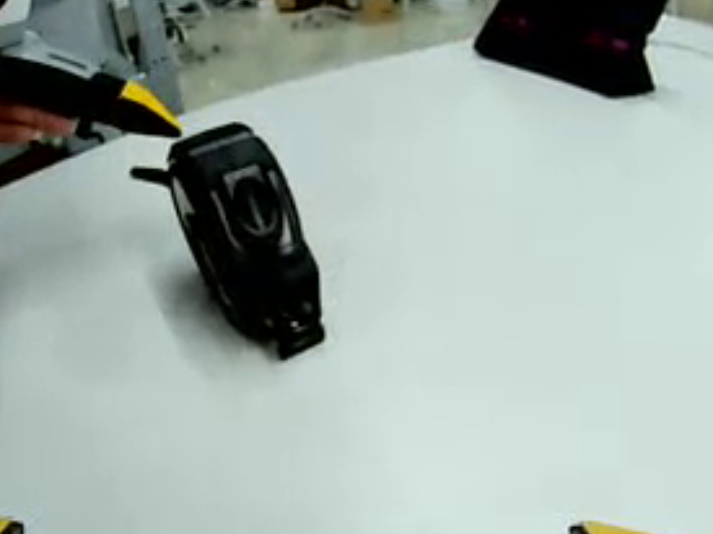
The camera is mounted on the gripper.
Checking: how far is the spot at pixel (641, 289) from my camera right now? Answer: 0.25 m
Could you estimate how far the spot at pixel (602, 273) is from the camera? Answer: 0.26 m
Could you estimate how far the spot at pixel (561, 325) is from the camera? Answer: 0.24 m
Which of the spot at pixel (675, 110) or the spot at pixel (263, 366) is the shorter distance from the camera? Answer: the spot at pixel (263, 366)
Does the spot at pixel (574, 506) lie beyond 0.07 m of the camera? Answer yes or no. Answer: yes
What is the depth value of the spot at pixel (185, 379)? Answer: 0.23 m
